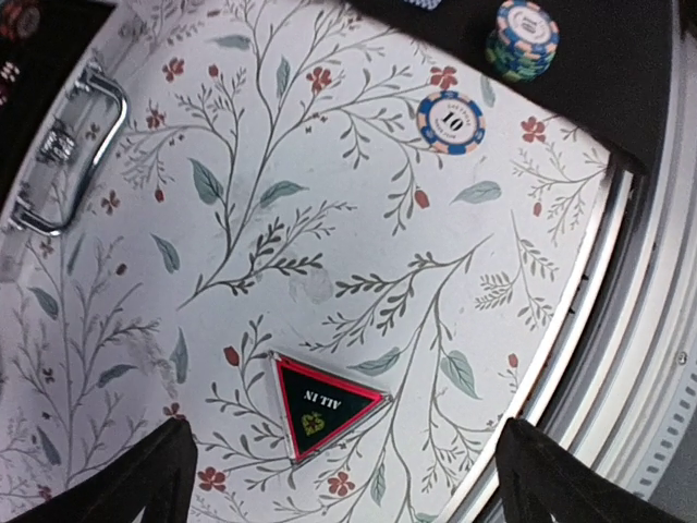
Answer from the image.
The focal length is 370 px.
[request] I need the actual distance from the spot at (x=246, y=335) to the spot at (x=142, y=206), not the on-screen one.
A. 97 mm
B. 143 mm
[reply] A. 97 mm
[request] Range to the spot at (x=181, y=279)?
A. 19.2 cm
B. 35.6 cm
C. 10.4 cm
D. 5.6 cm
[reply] A. 19.2 cm
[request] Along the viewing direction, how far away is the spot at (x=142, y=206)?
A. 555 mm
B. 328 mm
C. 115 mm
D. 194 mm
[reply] D. 194 mm
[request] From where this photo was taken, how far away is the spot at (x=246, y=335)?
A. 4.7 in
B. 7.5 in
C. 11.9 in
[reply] B. 7.5 in
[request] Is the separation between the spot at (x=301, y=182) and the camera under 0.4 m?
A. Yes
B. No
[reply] A. Yes
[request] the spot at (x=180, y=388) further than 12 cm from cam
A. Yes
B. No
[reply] A. Yes
